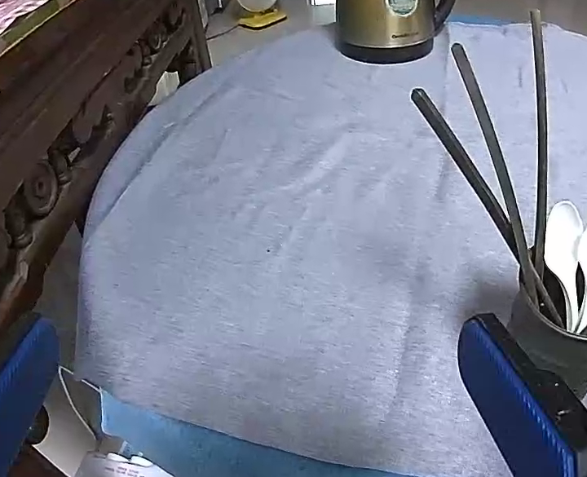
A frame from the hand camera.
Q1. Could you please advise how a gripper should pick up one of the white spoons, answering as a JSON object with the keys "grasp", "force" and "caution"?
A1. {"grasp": "close the fingers on the exposed upper part of one spoon and lift it straight up", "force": "gentle", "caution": "avoid tipping the holder or knocking the other utensils in it"}

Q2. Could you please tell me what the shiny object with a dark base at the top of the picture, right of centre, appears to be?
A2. It appears to be a metallic, gold-toned electric kettle with a black base and handle.

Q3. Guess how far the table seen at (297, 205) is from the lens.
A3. 478 mm.

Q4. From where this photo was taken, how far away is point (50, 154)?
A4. 470 mm.

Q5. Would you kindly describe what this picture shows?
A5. Two blue-padded gripper fingers reach over a round table covered with a grey cloth, with a metallic kettle at the top, a dark holder of long dark sticks and white spoons on the right, and carved dark wooden furniture on the left.

